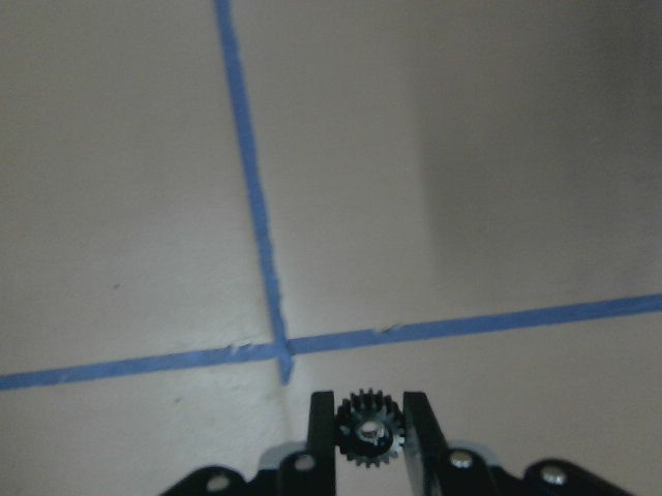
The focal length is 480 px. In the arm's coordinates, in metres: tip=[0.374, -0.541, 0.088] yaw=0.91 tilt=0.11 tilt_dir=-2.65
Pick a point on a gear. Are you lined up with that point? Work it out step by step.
Gear: at (368, 419)
Going straight down, the gripper lands at: (368, 421)
Error right in the image ≈ 0.001 m
Error up in the image ≈ 0.004 m
Image right, in the arm's axes = (cos(yaw), sin(yaw)) = (cos(0.91), sin(0.91)) = (0.614, 0.790)
Image up, in the arm's axes = (-sin(yaw), cos(yaw)) = (-0.790, 0.614)
Move = error right × image right + error up × image up = 0.001 × (0.614, 0.790) + 0.004 × (-0.790, 0.614) = (-0.003, 0.003) m
New position = tip + move = (0.374, -0.541) + (-0.003, 0.003) = (0.371, -0.538) m
Distance to move = √((-0.003)² + 0.003²) = 0.004 m
Lined up (within 0.02 m)? 0.004 < 0.02, so yes
